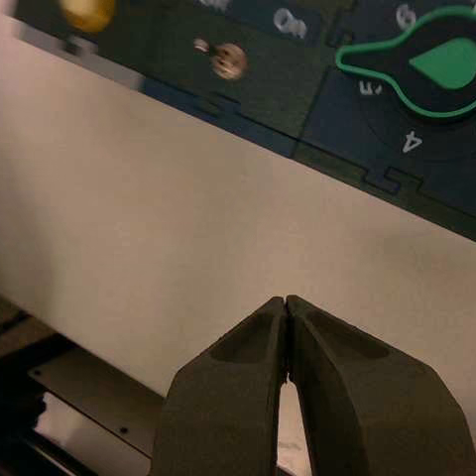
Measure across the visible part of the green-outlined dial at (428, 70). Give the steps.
True span ≈ 4.3 cm
Endpoints: (411, 27), (447, 118)
Apparent span = √((447 - 411)² + (118 - 27)²) = 98 px
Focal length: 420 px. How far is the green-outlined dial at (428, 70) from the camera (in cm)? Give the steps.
Depth = focal length × true span / apparent span = 420 × 4.3 / 98 = 18.4 cm
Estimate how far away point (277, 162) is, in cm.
30.8
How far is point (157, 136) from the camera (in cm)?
34.1
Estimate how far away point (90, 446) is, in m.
0.52
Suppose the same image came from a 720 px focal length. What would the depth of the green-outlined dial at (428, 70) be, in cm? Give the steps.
Depth = focal length × true span / apparent span = 720 × 4.3 / 98 = 31.6 cm
